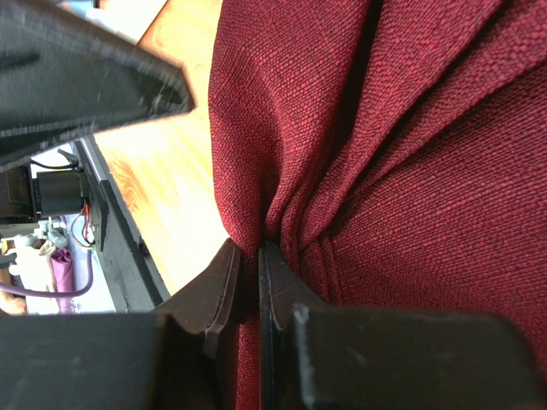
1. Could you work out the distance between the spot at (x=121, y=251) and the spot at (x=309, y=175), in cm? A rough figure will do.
About 34 centimetres
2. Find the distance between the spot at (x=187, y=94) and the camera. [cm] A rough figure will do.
About 9 centimetres
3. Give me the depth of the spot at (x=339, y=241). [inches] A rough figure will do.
About 5 inches
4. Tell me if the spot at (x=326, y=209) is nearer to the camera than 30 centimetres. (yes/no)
Yes
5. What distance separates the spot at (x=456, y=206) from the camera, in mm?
About 94 millimetres
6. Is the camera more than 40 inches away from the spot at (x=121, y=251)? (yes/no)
No
